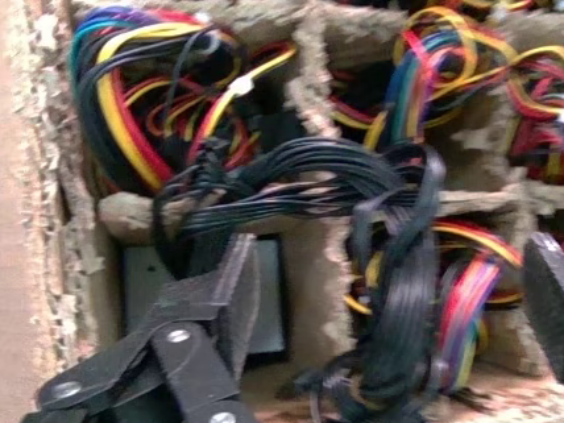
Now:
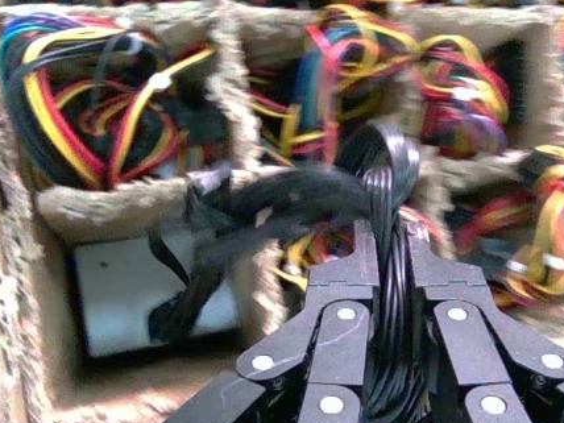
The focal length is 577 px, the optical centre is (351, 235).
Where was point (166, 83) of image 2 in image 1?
[246, 89]
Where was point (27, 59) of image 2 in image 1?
[101, 58]
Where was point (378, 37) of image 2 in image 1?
[478, 47]
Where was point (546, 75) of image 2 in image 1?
out of view
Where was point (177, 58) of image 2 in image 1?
[254, 58]
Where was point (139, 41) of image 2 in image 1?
[216, 39]
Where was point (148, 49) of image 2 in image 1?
[225, 47]
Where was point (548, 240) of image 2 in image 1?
out of view
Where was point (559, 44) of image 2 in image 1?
out of view
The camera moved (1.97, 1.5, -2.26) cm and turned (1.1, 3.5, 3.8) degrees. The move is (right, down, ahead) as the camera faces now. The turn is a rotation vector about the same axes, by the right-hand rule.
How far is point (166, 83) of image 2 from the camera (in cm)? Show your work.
In image 1: (246, 89)
Lens distortion: small
With the camera's turn undone = (246, 89) rotated by (-1.1, -3.5, -3.8) degrees = (200, 107)
Shift in x = 200 − 166 = 34 px
Pixels from centre = 200 − 351 = -151 px
Depth = (focal length × move right − pixels from centre × move ahead) / shift = (577 × 1.97 − (-151) × (-2.26)) / 34 = (1136.69 − 341.26) / 34 = 795.43 / 34 = 23.4 cm
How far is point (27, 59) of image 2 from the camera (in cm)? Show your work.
In image 1: (101, 58)
Lens distortion: small
With the camera's turn undone = (101, 58) rotated by (-1.1, -3.5, -3.8) degrees = (48, 84)
Shift in y = 84 − 59 = 25 px
Pixels from centre = 84 − 235 = -151 px
Depth = (focal length × move down − pixels from centre × move ahead) / shift = (577 × 1.5 − (-151) × (-2.26)) / 25 = (865.5 − 341.26) / 25 = 524.24 / 25 = 21.0 cm
